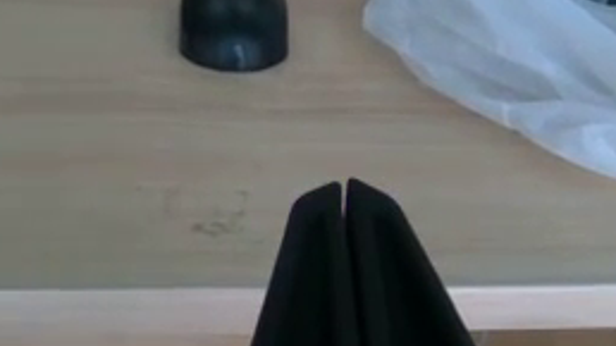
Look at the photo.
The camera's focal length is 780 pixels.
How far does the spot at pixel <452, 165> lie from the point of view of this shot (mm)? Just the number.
299
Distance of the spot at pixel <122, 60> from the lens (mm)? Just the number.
347
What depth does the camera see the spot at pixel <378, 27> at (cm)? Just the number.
36.9
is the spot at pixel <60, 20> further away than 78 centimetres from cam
no
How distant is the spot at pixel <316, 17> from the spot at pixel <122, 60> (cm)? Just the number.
10.8
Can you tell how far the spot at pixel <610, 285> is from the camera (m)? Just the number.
0.247
